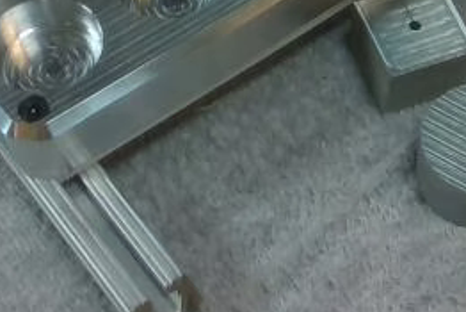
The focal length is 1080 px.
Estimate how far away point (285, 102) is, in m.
0.432
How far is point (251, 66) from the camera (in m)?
0.439
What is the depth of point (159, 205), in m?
0.406
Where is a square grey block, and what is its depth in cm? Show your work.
Location: (411, 41)
Opposite edges: (359, 66), (462, 20)
Size in pixels = sqrt((462 - 359)^2 + (66 - 20)^2) = 113 px
Real size: about 4.4 cm
Depth = focal length * real size / size in pixels = 1080 * 4.4 / 113 = 42.1 cm
